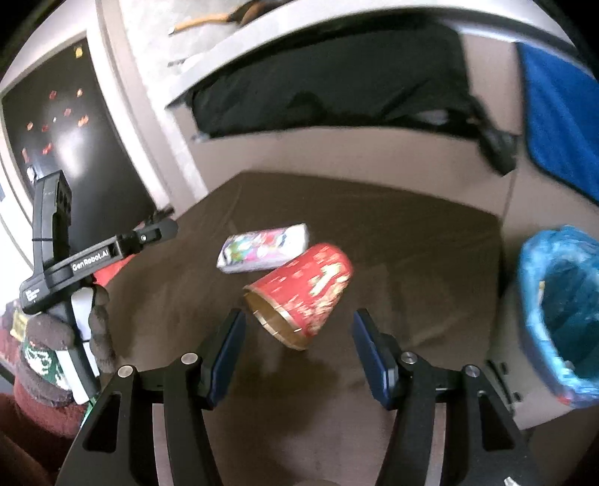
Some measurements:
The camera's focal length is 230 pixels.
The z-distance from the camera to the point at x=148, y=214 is 1.87 m.
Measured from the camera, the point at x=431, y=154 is 0.27 m away.
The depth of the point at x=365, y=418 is 0.14 m.
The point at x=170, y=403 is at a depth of 0.05 m.
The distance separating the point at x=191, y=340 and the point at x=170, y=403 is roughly 0.21 m.
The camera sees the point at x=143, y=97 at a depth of 0.52 m.
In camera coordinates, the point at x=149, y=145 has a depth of 0.62 m.
